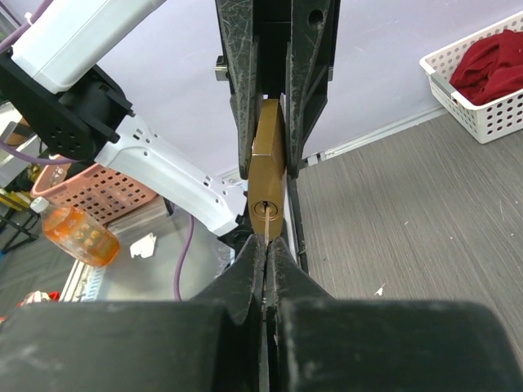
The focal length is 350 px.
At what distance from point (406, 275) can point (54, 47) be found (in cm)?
49.0

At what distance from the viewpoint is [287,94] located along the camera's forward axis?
18.3cm

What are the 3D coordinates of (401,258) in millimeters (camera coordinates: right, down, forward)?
(204, 92, 507)

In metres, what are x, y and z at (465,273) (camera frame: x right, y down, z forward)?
(0.267, 0.101, 0.450)

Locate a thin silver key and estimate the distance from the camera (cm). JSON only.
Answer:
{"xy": [267, 224], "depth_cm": 17.6}

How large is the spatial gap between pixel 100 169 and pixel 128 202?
4.84 inches

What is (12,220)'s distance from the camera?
342.1 cm

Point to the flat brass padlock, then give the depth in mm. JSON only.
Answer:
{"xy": [266, 176], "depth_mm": 164}

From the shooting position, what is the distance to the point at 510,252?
44.0 cm

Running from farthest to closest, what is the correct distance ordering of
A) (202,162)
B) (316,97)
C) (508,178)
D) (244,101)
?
(202,162)
(508,178)
(316,97)
(244,101)

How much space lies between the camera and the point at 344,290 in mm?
515

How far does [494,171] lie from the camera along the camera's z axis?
1.735ft

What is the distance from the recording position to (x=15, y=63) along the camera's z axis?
1.107 ft

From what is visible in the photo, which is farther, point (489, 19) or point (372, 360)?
point (489, 19)

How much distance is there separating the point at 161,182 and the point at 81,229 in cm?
41.6

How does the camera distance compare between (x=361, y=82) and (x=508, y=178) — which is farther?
(x=361, y=82)

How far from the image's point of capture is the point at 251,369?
0.061 meters

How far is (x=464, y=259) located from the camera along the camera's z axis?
1.517 ft

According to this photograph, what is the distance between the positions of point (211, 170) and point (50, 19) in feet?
1.816
